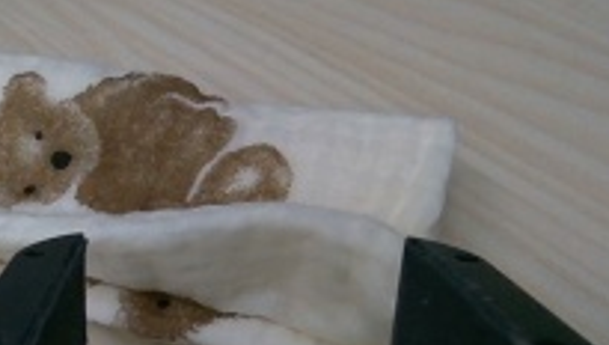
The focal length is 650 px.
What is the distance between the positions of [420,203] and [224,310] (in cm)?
4.4

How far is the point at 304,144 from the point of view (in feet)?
0.473

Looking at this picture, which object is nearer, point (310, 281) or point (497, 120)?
point (310, 281)

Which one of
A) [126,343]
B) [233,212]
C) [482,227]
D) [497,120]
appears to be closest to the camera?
[233,212]

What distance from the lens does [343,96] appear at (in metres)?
0.182

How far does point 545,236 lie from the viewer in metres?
0.159

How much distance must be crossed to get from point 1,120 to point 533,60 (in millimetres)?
143

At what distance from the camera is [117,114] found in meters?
0.154

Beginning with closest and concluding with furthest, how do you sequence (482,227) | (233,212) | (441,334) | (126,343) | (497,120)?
(441,334), (233,212), (126,343), (482,227), (497,120)

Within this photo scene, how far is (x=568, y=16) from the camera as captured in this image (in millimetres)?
205

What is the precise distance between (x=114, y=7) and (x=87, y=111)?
6.0cm

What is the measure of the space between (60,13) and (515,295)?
167 mm

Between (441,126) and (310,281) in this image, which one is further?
(441,126)

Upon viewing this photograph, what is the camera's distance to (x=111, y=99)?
0.510 feet

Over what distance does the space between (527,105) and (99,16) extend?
125 millimetres

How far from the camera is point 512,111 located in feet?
0.597

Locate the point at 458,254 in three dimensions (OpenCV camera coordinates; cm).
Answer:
(2.1, 1.2, 9.6)

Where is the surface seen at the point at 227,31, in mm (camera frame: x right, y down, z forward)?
(-24, -42, 196)

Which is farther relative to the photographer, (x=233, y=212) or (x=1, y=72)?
(x=1, y=72)

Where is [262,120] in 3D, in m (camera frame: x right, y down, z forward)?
(-0.010, -0.012, 0.152)

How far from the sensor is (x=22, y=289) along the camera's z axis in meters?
0.074

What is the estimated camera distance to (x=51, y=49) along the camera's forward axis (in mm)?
189

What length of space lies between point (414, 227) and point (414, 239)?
3.1cm
